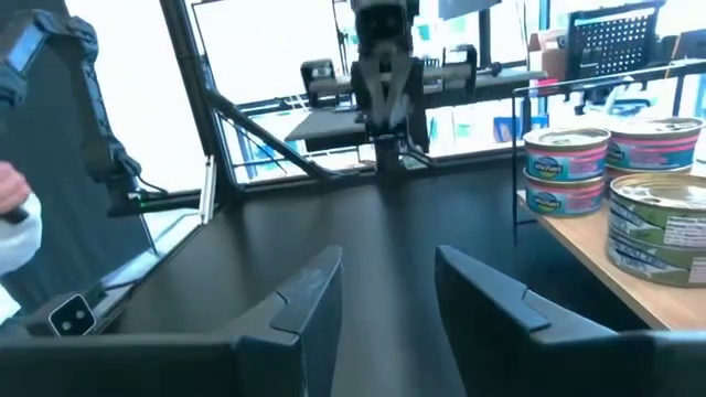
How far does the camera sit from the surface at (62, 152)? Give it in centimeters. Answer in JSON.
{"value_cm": 163.3}
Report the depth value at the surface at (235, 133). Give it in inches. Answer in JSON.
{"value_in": 30.3}
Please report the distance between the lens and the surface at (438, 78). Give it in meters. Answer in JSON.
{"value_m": 0.368}
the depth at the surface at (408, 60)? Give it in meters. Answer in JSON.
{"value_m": 0.345}
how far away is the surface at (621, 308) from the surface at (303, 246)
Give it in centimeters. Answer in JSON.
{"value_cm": 38.2}
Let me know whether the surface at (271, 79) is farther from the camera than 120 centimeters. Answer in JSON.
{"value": true}
